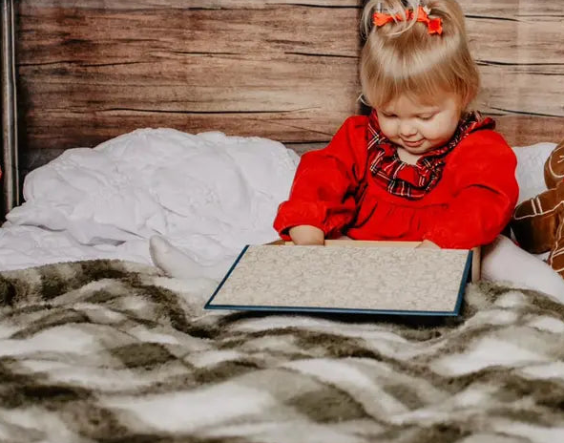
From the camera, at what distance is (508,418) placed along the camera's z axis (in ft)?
3.66

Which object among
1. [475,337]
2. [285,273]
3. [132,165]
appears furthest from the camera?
[132,165]

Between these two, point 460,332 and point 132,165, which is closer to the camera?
point 460,332

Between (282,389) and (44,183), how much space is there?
4.29 ft

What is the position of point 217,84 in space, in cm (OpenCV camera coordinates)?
(-18, -39, 261)

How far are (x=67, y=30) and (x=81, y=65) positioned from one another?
4.1 inches

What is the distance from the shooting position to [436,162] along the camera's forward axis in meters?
1.94

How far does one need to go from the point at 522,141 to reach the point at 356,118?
70 centimetres

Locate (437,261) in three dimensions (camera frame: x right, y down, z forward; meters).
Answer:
(0.27, 0.07, 1.61)

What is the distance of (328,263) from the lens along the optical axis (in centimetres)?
165

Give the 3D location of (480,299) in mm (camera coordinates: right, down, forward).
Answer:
(342, 135, 1579)

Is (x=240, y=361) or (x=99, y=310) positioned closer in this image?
(x=240, y=361)

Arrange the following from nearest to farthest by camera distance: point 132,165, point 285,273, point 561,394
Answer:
point 561,394 < point 285,273 < point 132,165

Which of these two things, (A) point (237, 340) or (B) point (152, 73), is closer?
(A) point (237, 340)

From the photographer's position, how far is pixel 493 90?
99.0 inches

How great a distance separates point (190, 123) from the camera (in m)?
2.64

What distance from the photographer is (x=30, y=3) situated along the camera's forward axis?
2574 mm

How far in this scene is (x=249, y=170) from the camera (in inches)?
92.1

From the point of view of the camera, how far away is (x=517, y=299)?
154cm

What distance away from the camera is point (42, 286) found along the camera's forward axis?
179cm

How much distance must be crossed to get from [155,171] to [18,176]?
56cm

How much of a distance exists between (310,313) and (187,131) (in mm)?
1241

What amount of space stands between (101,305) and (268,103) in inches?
43.7
